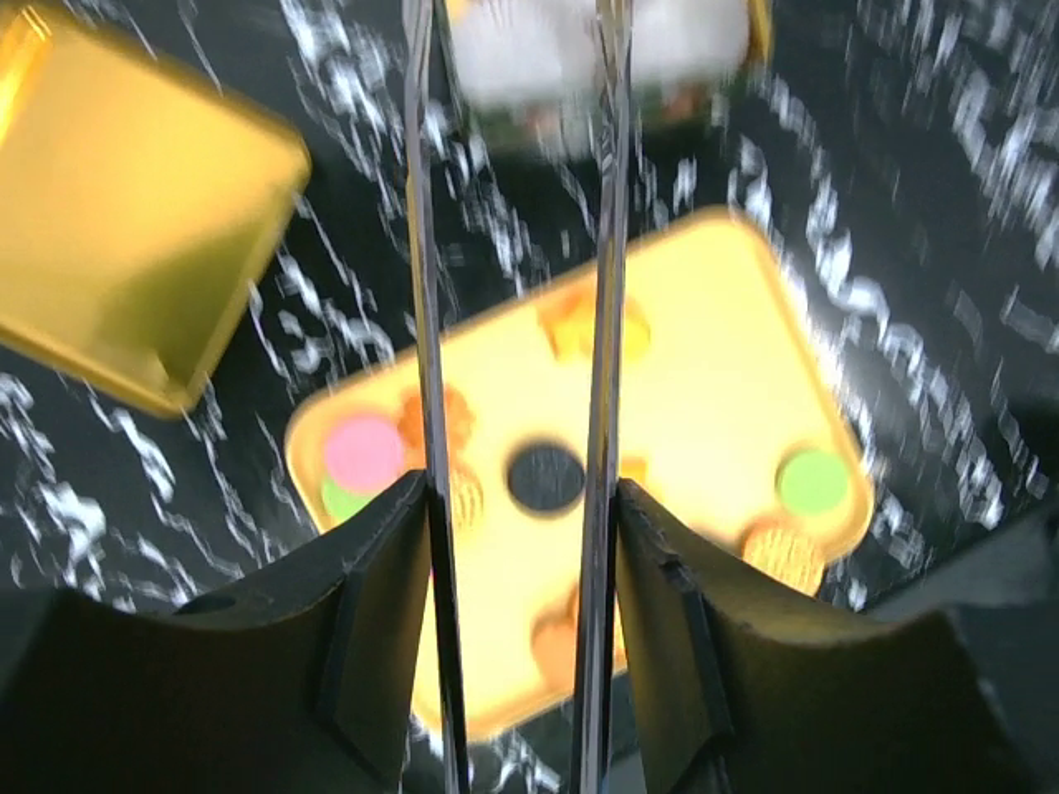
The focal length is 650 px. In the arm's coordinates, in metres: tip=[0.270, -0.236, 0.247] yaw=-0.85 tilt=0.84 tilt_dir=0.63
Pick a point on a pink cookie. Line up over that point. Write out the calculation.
Pink cookie: pixel (361, 447)
Spot straight below the gripper: (487, 425)
Error right in the image ≈ -0.071 m
Error up in the image ≈ -0.012 m
Image right, in the arm's axes = (cos(yaw), sin(yaw)) = (cos(-0.85), sin(-0.85)) = (0.660, -0.751)
Image up, in the arm's axes = (-sin(yaw), cos(yaw)) = (0.751, 0.660)
Move = error right × image right + error up × image up = -0.071 × (0.660, -0.751) + (-0.012) × (0.751, 0.660) = (-0.056, 0.045) m
New position = tip + move = (0.270, -0.236) + (-0.056, 0.045) = (0.214, -0.191) m
Length of the move = √((-0.056)² + 0.045²) = 0.072 m
Already lined up (within 0.02 m)? 0.072 ≥ 0.02, so no
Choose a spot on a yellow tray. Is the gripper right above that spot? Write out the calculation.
Yellow tray: pixel (149, 186)
Spot straight below the gripper: (487, 425)
Error right in the image ≈ -0.191 m
Error up in the image ≈ 0.134 m
Image right, in the arm's axes = (cos(yaw), sin(yaw)) = (cos(-0.85), sin(-0.85)) = (0.660, -0.751)
Image up, in the arm's axes = (-sin(yaw), cos(yaw)) = (0.751, 0.660)
Move = error right × image right + error up × image up = -0.191 × (0.660, -0.751) + 0.134 × (0.751, 0.660) = (-0.025, 0.232) m
New position = tip + move = (0.270, -0.236) + (-0.025, 0.232) = (0.245, -0.004) m
Length of the move = √((-0.025)² + 0.232²) = 0.233 m
Lined up (within 0.02 m)? 0.233 ≥ 0.02, so no
